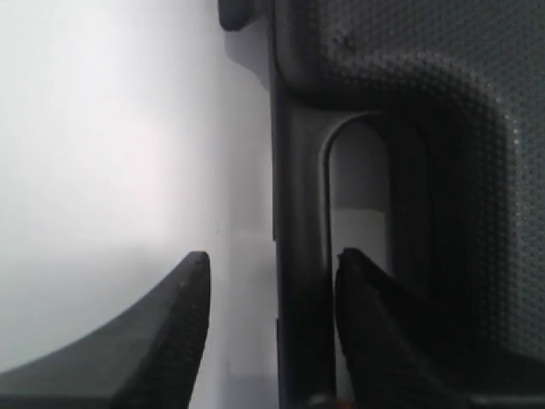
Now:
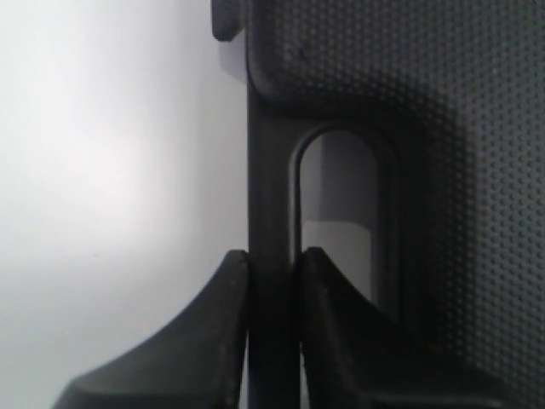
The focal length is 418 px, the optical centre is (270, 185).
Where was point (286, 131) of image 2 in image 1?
moved
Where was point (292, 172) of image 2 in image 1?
moved
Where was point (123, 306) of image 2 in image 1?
out of view
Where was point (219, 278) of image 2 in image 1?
on the gripper
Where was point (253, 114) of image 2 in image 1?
moved
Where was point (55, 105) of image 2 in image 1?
out of view
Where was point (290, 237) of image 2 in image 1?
moved
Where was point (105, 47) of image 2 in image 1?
out of view
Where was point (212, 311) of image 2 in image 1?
on the gripper
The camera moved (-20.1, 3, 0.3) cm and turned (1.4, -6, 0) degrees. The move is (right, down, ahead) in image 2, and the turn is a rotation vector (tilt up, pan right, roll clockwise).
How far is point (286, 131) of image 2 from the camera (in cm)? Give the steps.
In image 1: it moved, so can't triangulate
Estimated depth ≈ 10.5 cm
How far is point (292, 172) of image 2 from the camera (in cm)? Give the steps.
In image 1: it moved, so can't triangulate
Estimated depth ≈ 10.6 cm
